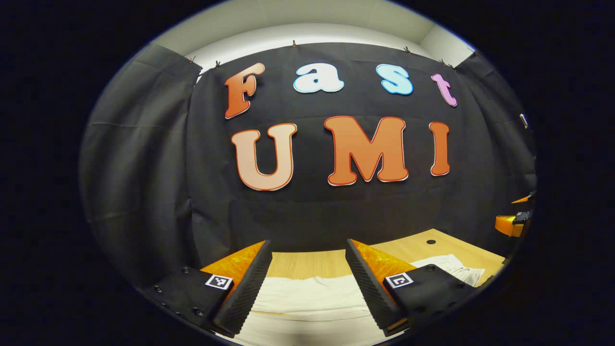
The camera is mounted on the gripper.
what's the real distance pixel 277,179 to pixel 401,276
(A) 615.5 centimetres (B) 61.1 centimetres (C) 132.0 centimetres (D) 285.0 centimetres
B

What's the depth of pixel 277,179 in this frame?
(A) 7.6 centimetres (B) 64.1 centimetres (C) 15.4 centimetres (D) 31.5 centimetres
B

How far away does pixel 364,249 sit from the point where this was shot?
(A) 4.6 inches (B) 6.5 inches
A

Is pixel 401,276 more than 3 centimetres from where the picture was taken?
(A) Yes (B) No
A

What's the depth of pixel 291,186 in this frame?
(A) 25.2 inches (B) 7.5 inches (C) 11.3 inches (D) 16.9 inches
A

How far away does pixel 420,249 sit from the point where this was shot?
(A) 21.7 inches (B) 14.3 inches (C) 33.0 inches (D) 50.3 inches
A

